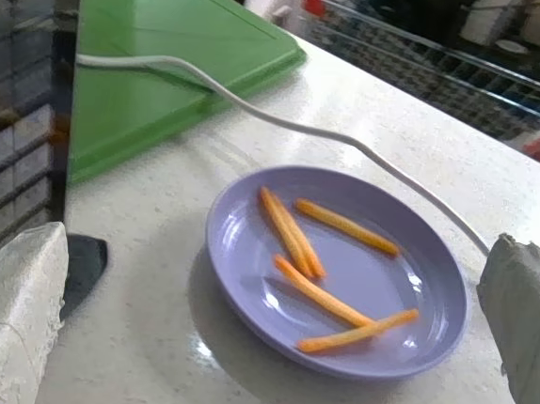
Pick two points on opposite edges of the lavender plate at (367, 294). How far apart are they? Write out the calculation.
Actual size ~ 20.0 cm
Endpoints: (219, 196), (451, 350)
Size in the image = sqrt((451 - 219)**2 + (350 - 196)**2) = 278 px
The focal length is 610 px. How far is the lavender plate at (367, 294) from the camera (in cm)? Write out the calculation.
Distance from the camera = focal length * actual size / size in the image = 610 * 20.0 / 278 = 43.9 cm
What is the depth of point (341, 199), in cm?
51.7
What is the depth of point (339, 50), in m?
1.181
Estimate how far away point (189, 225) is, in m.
0.469
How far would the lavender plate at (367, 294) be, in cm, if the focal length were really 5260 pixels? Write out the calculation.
Distance from the camera = focal length * actual size / size in the image = 5260 * 20.0 / 278 = 378.4 cm
